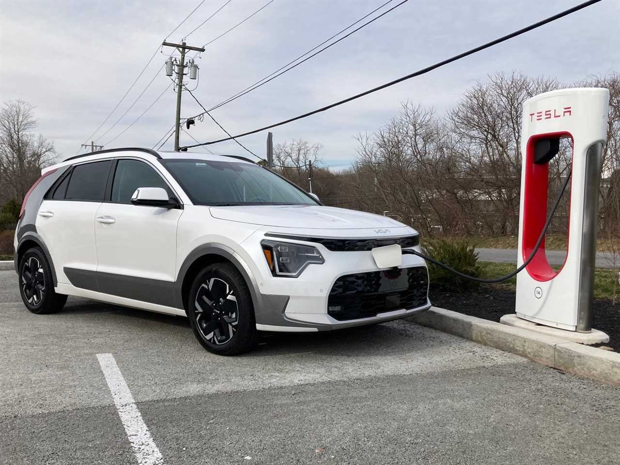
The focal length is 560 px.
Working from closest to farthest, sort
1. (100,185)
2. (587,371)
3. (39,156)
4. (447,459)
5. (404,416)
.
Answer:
(447,459) < (404,416) < (587,371) < (100,185) < (39,156)

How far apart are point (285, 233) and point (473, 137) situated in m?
20.9

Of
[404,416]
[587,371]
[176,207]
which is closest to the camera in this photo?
[404,416]

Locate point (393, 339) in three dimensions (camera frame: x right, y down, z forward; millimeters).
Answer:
(778, 1001, 5238)

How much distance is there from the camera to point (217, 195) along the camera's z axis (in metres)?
5.18

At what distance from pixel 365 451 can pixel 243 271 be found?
6.26 feet

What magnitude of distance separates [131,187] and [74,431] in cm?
294

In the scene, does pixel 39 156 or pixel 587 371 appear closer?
pixel 587 371

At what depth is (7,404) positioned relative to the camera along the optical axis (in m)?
3.52

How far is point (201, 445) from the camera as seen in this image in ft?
9.64

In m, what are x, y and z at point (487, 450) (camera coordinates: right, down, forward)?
(0.91, 1.12, 2.88)

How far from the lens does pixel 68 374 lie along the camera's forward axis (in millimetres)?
4172

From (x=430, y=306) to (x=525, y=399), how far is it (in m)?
1.67

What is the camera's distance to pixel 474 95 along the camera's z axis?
2370 cm

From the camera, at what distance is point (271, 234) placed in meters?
4.34

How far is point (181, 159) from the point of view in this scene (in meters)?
5.58

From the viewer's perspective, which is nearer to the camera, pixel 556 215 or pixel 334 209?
pixel 334 209

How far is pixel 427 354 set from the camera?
4.71 m

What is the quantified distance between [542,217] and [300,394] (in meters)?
3.05

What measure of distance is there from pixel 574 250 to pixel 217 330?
10.0 feet

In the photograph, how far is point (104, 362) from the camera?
4.51 m

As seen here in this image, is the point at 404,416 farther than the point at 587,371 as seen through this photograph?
No

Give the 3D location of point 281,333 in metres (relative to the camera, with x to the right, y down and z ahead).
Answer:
(-0.24, 0.84, 4.68)
